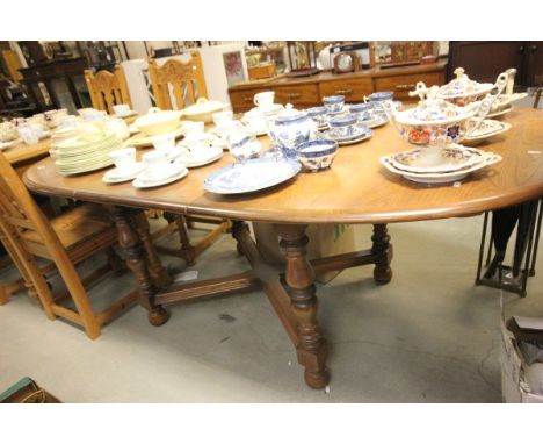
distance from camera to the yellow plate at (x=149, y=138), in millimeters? It's 1850 mm away.
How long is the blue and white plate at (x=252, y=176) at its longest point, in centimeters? I'd guess 23.3 cm.
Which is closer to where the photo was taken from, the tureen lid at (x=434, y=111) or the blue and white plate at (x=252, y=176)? The tureen lid is closest.
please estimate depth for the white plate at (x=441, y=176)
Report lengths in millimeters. Around 1081 mm.
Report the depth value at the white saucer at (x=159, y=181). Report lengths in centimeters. Close to 139.8 cm.
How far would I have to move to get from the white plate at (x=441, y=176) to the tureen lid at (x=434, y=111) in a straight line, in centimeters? Looks like 13.5 cm.
